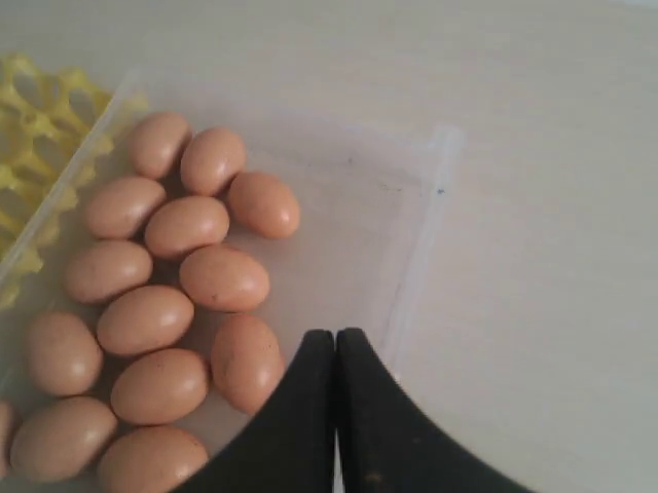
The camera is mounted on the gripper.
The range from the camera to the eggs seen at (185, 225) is 33.4 cm.
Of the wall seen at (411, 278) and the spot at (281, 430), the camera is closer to the spot at (281, 430).
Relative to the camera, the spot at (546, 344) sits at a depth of 35.0 cm.
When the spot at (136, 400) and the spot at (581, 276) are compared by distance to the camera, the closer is the spot at (136, 400).
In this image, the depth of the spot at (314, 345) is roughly 10.6 cm.
